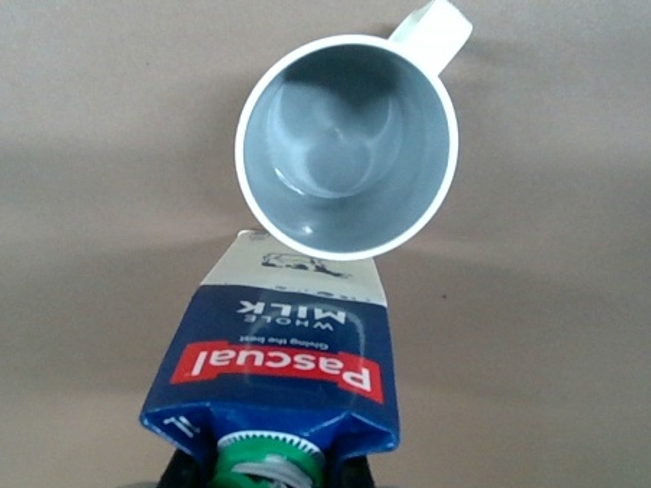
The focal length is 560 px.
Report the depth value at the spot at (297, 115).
roughly 28.9 centimetres

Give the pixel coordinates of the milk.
(275, 367)

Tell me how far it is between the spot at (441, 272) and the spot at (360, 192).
roughly 7.0 centimetres

